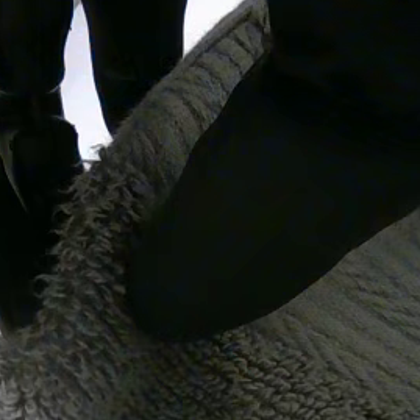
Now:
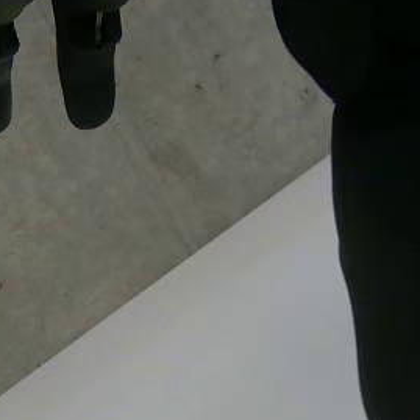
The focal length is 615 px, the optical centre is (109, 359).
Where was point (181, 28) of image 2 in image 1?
out of view
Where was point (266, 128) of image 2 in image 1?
out of view
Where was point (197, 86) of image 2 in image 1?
out of view
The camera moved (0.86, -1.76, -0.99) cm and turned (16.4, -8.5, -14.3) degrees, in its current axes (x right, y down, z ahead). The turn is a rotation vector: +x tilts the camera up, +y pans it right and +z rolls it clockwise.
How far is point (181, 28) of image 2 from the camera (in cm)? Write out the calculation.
In image 1: out of view, so can't triangulate
Depth by eye ~ 66.6 cm
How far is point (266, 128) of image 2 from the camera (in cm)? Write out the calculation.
In image 1: out of view, so can't triangulate
Depth by eye ~ 71.3 cm
